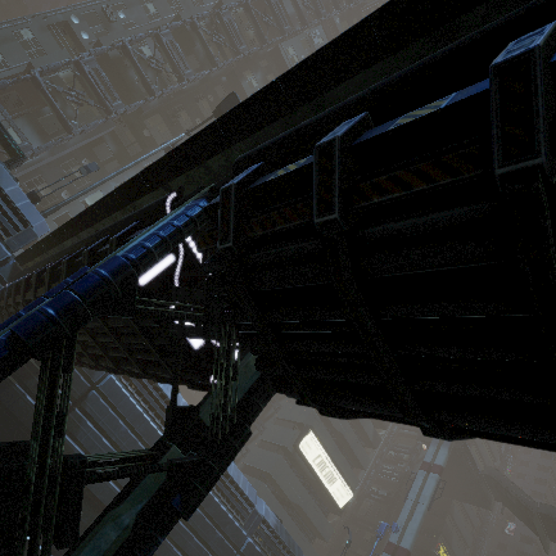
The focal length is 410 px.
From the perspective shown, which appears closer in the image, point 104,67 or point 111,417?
point 111,417

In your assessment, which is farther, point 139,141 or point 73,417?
point 139,141

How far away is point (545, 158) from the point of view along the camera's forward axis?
7.21ft

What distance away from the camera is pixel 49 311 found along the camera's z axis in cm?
391

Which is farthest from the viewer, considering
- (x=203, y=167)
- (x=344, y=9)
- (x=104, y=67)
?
(x=344, y=9)

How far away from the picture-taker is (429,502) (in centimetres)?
3935

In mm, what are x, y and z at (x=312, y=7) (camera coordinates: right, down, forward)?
(3895, -31257, 49218)

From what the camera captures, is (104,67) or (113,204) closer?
(113,204)

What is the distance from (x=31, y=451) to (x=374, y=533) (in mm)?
57519

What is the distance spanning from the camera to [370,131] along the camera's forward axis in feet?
11.2

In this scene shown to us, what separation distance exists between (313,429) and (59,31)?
41.1 meters

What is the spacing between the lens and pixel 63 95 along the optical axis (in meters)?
29.7

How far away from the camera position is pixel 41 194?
29.3 m

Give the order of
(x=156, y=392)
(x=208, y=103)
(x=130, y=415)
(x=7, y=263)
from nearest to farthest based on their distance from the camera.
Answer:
(x=7, y=263), (x=130, y=415), (x=156, y=392), (x=208, y=103)

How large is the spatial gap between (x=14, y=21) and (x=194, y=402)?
51.4 meters

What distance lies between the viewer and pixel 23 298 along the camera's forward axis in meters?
11.2

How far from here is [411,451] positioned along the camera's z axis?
57888 mm

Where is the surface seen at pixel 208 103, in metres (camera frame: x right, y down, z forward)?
(-6.85, -16.94, 40.54)

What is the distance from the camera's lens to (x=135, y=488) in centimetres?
516

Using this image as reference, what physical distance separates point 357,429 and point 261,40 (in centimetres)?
4433

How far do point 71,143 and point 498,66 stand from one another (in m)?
32.8

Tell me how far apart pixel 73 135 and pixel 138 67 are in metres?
8.54

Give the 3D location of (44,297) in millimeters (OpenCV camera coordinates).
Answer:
(-2911, 249, 4964)
